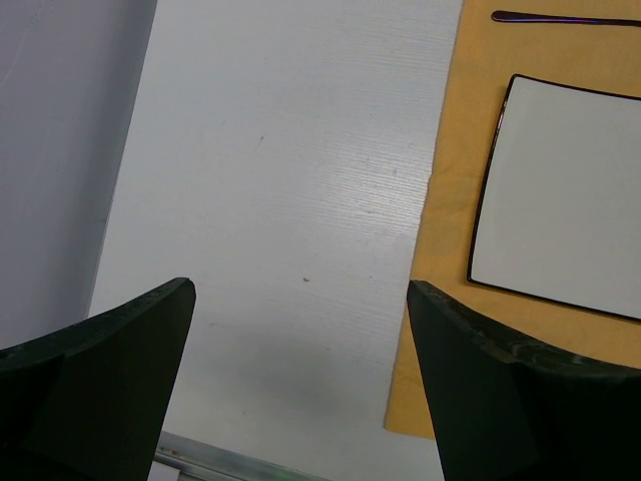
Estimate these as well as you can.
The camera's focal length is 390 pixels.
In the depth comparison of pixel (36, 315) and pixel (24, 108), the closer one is pixel (24, 108).
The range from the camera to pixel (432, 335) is 12.2 cm.
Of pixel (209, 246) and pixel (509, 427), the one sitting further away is pixel (209, 246).
